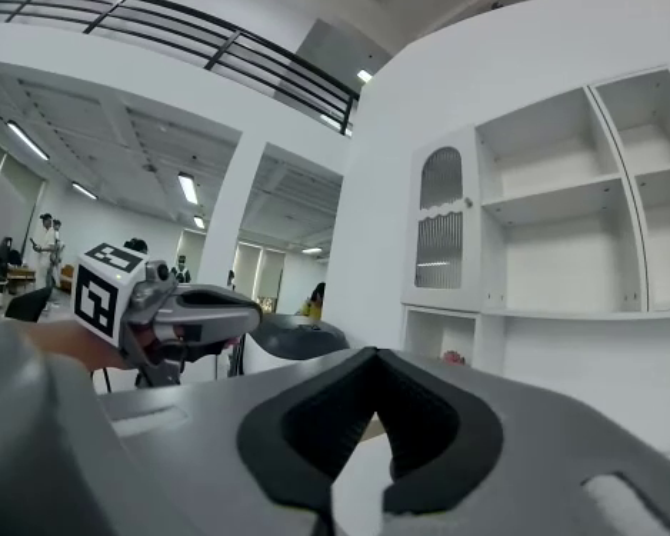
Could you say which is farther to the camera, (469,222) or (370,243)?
(370,243)

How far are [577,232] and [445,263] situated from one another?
45.3 cm

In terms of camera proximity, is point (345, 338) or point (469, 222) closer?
point (469, 222)

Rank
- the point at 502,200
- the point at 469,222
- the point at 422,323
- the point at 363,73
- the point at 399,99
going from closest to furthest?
the point at 502,200 → the point at 469,222 → the point at 422,323 → the point at 399,99 → the point at 363,73

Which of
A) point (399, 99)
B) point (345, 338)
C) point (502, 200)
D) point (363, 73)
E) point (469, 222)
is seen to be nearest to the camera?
point (502, 200)

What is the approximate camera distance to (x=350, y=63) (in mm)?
3206

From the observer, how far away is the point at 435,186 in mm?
673

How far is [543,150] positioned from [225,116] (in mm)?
2003

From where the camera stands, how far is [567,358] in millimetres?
397

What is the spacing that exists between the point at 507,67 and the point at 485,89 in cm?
17.1

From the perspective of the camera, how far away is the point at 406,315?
723 mm

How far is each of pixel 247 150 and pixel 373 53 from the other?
389.1 centimetres

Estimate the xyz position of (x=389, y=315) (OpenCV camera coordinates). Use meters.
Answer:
(0.283, 0.255, 1.116)

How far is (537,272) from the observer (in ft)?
1.677

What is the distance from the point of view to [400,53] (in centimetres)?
145.8

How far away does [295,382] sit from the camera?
0.229ft

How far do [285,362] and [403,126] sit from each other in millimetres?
1543

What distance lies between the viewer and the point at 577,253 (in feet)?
1.311

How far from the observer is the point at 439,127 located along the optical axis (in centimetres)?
94.6

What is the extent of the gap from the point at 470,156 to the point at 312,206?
2.616m

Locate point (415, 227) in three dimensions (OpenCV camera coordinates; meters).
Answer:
(0.287, -0.144, 0.731)

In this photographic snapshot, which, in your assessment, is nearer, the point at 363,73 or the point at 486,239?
the point at 486,239

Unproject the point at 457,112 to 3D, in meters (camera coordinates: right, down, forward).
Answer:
(0.615, -0.820, 0.840)
